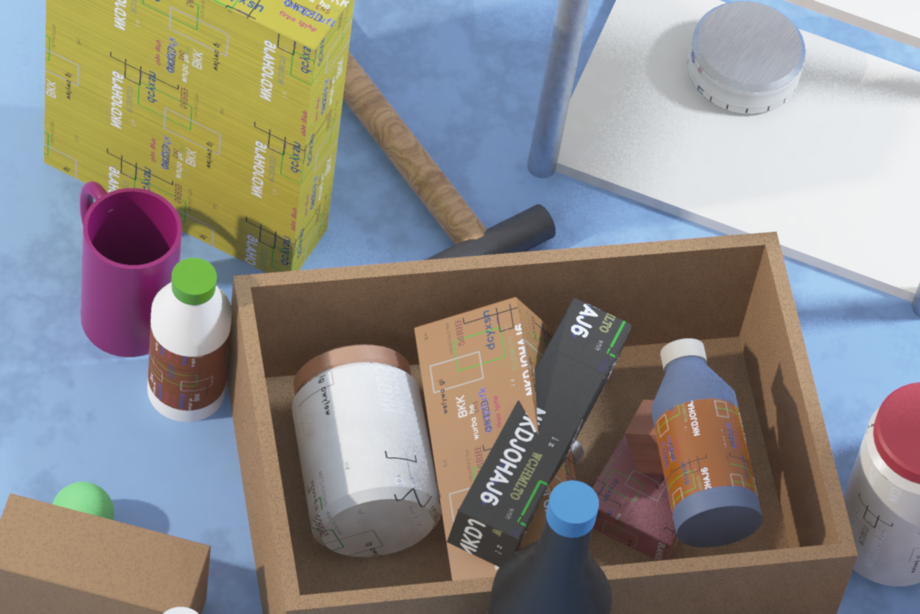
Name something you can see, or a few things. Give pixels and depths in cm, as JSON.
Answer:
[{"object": "can", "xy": [746, 57], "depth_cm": 285.8}, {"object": "bottle", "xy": [189, 344], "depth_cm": 260.9}]

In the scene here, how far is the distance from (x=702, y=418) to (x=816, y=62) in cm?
43.7

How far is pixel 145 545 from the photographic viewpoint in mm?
2549

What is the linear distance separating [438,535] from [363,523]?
0.081m

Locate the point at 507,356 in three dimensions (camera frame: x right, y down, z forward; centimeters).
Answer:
(3.2, 3.3, 260.9)

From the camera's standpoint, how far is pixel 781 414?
266.9cm

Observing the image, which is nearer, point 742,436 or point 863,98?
point 742,436

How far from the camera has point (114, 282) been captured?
2.639m

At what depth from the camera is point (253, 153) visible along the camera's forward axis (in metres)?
2.658

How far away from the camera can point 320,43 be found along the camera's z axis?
2539mm

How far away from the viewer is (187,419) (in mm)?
2688

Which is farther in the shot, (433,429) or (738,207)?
(738,207)

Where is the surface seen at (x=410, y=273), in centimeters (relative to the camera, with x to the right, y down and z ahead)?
(-3.4, -2.3, 263.3)

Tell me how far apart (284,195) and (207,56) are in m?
0.131

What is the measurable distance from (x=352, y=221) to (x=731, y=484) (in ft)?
1.318

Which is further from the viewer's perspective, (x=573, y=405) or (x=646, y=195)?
(x=646, y=195)

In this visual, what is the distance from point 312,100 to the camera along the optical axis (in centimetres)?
258.5

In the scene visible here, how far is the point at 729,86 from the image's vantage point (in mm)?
2846
